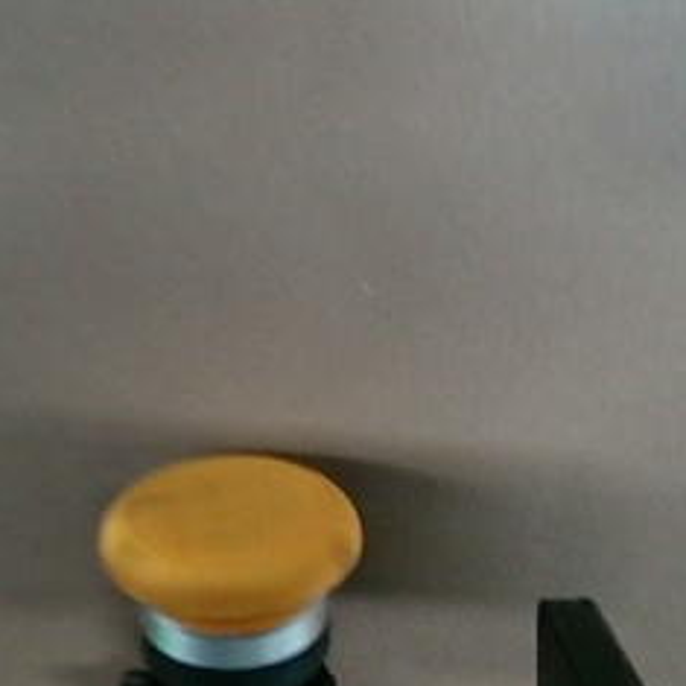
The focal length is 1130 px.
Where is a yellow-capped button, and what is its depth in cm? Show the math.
Position in the image: (226, 544)
Edge pixels: (100, 545), (360, 545)
Apparent span = 360 - 100 = 260 px
Real span ≈ 3.8 cm
Depth = focal length * real span / apparent span = 1130 * 3.8 / 260 = 16.5 cm
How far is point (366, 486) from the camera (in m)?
0.184
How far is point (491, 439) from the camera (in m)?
0.180
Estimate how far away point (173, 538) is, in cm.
16.3
